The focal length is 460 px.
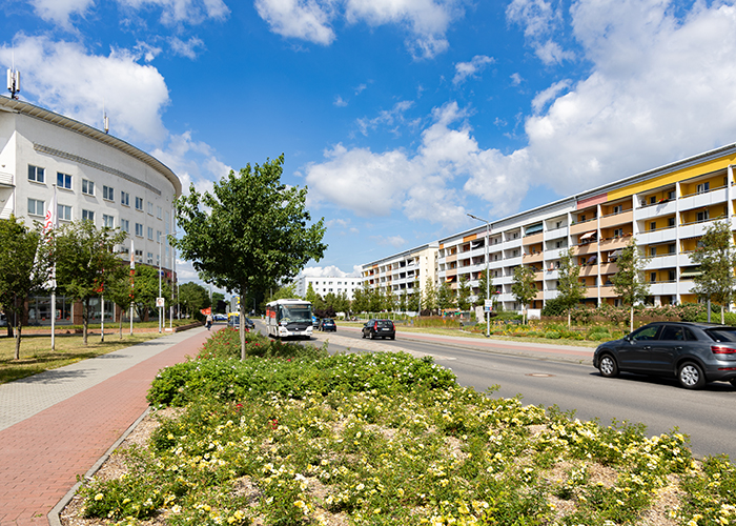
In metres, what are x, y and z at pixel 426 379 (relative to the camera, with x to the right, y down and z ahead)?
(1.23, 2.44, 9.72)

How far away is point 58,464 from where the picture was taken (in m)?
5.68

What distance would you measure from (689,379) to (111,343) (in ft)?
94.0

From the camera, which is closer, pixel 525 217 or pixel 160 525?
pixel 160 525

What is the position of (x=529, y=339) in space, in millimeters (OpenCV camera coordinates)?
(10926, 5161, 31297)

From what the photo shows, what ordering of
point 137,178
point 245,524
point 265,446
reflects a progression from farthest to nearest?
point 137,178, point 265,446, point 245,524

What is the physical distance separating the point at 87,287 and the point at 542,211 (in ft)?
177

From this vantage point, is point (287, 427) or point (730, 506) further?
point (287, 427)

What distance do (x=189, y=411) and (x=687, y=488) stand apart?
6.38 meters

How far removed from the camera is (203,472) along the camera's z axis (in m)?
4.79

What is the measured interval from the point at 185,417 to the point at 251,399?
160 centimetres

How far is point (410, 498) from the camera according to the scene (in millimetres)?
4277

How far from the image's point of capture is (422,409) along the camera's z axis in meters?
7.48

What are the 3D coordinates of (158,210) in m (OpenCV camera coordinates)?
(-31.08, -7.71, 68.50)

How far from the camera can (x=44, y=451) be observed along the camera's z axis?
6.18 m

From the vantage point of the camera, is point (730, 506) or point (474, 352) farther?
point (474, 352)

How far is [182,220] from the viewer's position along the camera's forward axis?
13.7 m

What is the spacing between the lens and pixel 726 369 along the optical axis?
35.5ft

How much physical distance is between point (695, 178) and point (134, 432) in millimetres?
47524

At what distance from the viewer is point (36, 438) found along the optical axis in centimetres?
689

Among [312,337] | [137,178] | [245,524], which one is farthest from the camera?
[137,178]

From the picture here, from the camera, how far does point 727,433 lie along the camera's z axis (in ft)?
23.7

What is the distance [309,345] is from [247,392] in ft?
23.8
